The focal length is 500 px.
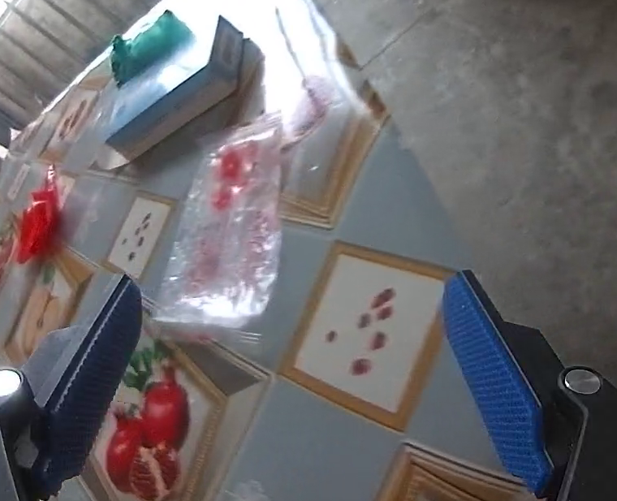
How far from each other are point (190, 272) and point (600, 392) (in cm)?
25.0

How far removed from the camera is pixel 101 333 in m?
0.096

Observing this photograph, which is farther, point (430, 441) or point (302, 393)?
point (302, 393)

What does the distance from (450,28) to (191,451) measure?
0.903m

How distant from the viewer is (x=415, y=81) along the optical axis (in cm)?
89.0

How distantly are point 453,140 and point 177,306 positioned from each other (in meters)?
0.625

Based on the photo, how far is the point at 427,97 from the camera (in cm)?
85.7

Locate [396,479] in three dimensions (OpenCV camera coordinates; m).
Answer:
(0.032, 0.087, 0.172)

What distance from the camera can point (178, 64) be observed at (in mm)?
361

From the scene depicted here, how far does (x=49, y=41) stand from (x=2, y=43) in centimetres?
26.6

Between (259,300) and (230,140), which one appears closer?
(259,300)

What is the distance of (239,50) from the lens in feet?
1.200

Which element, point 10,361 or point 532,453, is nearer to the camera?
point 532,453

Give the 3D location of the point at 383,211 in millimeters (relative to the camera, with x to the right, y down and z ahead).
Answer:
(34, -18, 229)

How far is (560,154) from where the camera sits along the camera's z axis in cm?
65.7

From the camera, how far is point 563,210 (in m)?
0.627

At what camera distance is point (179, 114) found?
1.206 feet

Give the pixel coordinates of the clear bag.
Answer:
(232, 240)
